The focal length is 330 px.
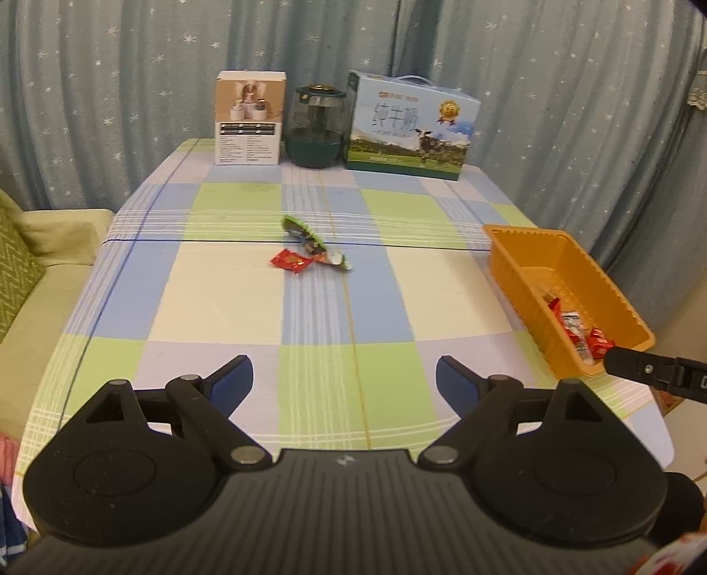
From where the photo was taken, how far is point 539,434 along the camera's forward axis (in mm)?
60

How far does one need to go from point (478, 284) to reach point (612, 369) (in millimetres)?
295

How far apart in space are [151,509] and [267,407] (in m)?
0.255

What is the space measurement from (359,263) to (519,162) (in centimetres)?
81.0

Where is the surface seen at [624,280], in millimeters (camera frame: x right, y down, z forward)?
(1203, 1, 1037)

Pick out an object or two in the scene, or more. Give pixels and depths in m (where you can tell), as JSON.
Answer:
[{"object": "green wrapper snack", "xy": [314, 243], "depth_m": 0.431}, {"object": "small red snack", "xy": [290, 260], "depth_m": 0.413}, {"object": "white product box", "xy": [248, 119], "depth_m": 0.571}, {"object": "dark green jar", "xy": [316, 128], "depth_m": 0.608}, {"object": "green cushion", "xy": [18, 265]}, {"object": "blue milk carton box", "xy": [411, 128], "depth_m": 0.634}]

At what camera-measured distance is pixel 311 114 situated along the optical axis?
0.583 metres

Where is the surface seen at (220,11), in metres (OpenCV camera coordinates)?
(-0.299, -0.645, 0.552)

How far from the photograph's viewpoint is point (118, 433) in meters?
0.057

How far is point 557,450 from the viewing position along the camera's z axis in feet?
0.173

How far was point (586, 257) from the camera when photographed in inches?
17.90

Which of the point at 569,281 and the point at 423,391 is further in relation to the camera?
the point at 569,281

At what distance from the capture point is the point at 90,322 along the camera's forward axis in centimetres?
29.9

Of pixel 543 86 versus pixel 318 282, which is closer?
pixel 318 282

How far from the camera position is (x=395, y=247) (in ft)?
1.613

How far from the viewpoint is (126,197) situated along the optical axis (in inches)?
32.99

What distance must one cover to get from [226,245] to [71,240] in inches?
29.37

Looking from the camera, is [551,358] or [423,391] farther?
[551,358]
